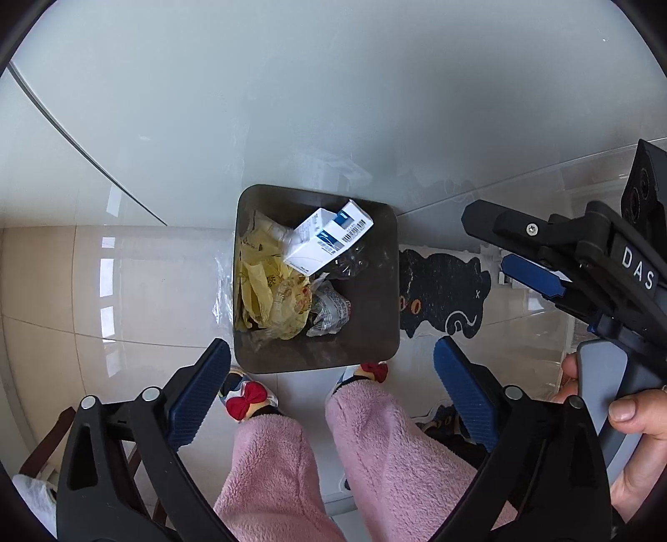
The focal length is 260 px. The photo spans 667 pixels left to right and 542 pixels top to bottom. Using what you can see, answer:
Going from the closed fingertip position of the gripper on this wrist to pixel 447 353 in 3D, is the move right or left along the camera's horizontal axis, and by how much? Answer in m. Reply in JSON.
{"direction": "right", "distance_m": 0.047}

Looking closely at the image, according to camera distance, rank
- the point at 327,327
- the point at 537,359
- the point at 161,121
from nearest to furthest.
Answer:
the point at 161,121 → the point at 327,327 → the point at 537,359

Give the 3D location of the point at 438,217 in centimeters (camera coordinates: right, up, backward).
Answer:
(16.0, 7.8, -36.4)

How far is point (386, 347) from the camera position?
1.000 feet

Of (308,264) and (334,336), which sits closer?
(308,264)

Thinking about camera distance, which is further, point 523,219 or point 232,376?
point 232,376

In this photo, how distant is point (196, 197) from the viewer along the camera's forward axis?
29.0 cm

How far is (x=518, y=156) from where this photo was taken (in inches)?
5.82

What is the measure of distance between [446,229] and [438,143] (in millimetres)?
331

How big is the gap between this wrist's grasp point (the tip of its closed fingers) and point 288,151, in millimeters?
142

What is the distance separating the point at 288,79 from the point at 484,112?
0.112 metres

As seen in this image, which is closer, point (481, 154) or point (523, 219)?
point (523, 219)

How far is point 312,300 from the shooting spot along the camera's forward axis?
0.357m

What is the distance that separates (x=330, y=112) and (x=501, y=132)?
11.3cm

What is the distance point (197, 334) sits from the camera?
536 millimetres

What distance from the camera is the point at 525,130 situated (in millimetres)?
114

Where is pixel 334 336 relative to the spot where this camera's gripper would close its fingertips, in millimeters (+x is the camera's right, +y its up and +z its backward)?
(2, -70, -258)

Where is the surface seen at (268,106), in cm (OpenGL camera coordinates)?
(-3.8, 9.5, -12.5)

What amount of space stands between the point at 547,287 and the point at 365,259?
9.57 inches

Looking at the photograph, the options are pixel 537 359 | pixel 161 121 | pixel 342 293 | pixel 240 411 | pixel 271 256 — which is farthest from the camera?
pixel 537 359

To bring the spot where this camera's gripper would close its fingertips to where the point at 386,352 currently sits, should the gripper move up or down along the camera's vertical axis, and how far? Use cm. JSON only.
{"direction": "down", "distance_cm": 6.8}

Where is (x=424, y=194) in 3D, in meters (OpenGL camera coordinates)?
(0.102, 0.083, -0.269)

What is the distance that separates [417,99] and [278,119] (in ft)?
0.277

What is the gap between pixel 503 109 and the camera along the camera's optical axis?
10.2 centimetres

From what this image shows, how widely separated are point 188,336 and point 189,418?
563 mm

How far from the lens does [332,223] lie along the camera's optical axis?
11.67 inches

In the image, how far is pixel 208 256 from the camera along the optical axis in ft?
1.803
